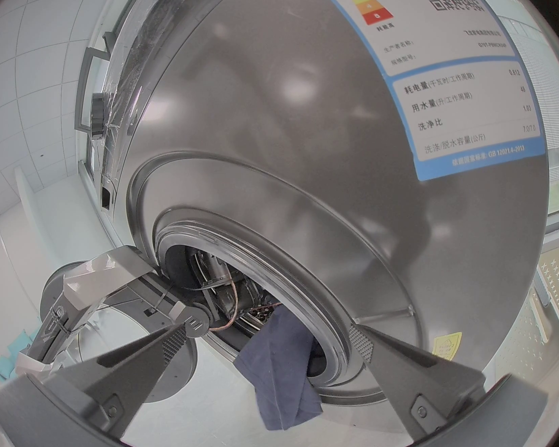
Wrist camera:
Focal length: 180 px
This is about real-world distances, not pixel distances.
The distance from the point at (126, 149) to the point at (295, 215) is 18.5 centimeters.
The z-distance from the camera to the point at (126, 149) is 13.5 centimeters.
From the lens, the point at (403, 286) is about 7.9 centimeters away.
